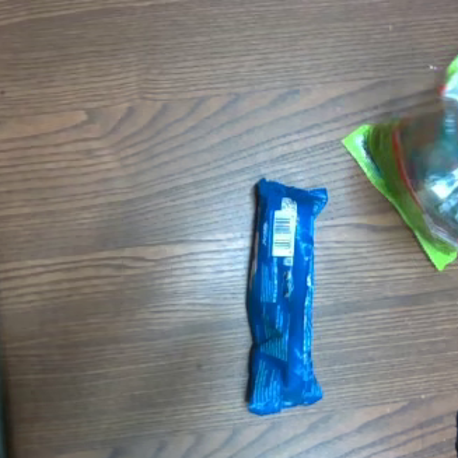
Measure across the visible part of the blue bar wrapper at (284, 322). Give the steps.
Actual size ≈ 18.1 cm
Edges: (282, 407), (288, 186)
Size in the image = √((288 − 282)² + (407 − 186)²) = 221 px
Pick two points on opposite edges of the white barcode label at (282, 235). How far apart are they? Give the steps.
Actual size ≈ 4.8 cm
Edges: (281, 257), (286, 199)
Size in the image = √((286 − 281)² + (257 − 199)²) = 58 px
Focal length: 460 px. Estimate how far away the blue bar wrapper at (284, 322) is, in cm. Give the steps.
Depth = focal length × actual size ÷ size in the image = 460 × 18.1 ÷ 221 = 37.7 cm
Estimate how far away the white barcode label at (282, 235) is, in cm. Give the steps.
Depth = focal length × actual size ÷ size in the image = 460 × 4.8 ÷ 58 = 38.1 cm
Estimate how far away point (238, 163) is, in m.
0.40
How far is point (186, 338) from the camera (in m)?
0.39
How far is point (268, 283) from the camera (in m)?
0.37
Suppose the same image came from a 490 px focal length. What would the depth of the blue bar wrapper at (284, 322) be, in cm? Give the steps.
Depth = focal length × actual size ÷ size in the image = 490 × 18.1 ÷ 221 = 40.1 cm
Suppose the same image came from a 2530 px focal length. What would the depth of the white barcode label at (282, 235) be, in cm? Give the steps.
Depth = focal length × actual size ÷ size in the image = 2530 × 4.8 ÷ 58 = 209.4 cm
